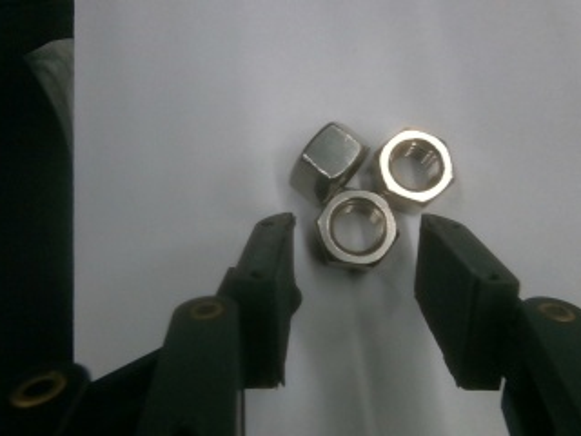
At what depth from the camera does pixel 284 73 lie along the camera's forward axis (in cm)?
12.5

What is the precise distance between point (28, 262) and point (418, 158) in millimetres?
121

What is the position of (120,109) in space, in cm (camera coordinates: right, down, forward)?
(-5.2, -3.3, 12.5)

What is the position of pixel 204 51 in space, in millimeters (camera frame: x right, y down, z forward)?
(-27, -53, 128)

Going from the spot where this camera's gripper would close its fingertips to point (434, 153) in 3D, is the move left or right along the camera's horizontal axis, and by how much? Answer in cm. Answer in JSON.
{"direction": "right", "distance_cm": 2.3}

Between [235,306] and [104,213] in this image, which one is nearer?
[235,306]

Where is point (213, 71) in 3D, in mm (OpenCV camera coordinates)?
(-24, -46, 126)

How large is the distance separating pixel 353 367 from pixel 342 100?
79 millimetres

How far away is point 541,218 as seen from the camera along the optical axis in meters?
0.112

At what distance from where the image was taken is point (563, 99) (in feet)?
0.389

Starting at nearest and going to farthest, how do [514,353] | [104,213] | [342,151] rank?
[514,353] → [342,151] → [104,213]

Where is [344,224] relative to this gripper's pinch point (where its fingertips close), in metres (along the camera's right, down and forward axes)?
(-0.002, -0.007, 0.003)

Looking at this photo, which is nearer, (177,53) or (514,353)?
(514,353)

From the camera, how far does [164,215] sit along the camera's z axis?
4.65 inches

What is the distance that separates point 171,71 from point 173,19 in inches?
0.74

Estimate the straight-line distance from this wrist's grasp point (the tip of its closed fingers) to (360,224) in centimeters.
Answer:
0.8

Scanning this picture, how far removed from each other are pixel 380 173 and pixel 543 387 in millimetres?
68

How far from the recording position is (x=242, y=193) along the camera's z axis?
0.387 ft

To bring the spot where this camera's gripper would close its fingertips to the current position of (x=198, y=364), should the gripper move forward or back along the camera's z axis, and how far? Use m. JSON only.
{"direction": "back", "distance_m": 0.057}

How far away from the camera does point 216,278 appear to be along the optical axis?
0.373 ft

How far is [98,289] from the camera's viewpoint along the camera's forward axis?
115 millimetres

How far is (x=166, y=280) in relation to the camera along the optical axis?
0.114 meters

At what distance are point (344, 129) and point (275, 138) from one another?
0.028 metres

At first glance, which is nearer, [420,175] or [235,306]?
[235,306]

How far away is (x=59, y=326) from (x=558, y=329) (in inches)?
4.87

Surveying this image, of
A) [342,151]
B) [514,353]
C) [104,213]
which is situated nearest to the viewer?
[514,353]

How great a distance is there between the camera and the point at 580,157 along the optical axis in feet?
0.377
